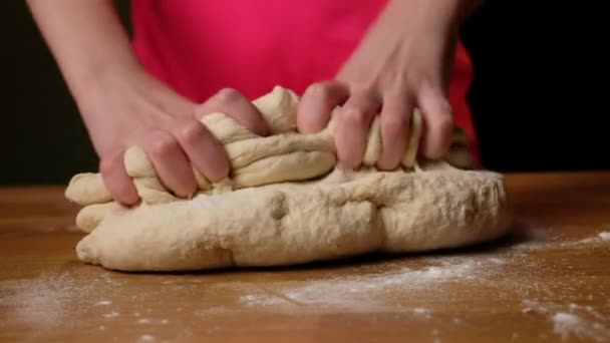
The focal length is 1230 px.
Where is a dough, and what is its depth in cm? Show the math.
Position in the image: (289, 204)
Opposite edges: (78, 216), (503, 189)
Size in the image = sqrt((503 - 78)^2 + (216 - 189)^2) = 426 px
Real size: about 29.0 cm
Distance = focal length * real size / size in the image = 1230 * 29.0 / 426 = 83.7 cm
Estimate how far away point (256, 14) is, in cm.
111.9
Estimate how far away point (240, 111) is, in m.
0.852
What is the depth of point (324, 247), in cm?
82.6
